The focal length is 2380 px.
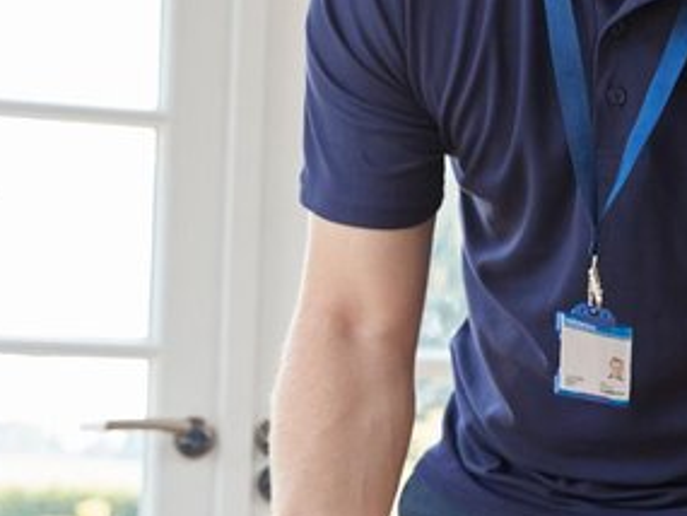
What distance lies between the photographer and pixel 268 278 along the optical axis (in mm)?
3523

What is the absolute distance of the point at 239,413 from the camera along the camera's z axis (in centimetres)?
349

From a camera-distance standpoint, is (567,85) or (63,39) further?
(63,39)

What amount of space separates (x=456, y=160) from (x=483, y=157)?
0.06 m

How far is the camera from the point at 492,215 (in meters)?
2.19

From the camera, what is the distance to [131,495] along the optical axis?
348 centimetres

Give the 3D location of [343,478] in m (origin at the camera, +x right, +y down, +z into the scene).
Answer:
(0.00, 0.20, 2.20)

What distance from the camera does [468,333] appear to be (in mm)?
2280

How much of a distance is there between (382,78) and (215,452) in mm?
1371

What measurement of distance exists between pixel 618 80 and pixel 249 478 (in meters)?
1.53

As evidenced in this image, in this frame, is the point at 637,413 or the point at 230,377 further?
the point at 230,377

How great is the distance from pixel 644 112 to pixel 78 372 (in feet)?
5.13

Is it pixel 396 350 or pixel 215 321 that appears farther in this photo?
pixel 215 321

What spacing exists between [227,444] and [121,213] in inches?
14.5

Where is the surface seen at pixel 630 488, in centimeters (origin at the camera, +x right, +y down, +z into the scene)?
(25, 20, 209)

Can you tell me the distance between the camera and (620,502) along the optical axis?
2.08 meters

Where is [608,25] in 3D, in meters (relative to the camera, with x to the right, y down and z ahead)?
(0.23, -0.20, 2.08)

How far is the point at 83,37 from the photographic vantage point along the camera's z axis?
3.47 meters

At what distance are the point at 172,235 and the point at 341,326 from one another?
1.25 meters

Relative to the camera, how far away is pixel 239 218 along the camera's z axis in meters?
3.49

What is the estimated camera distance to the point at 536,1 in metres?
2.13
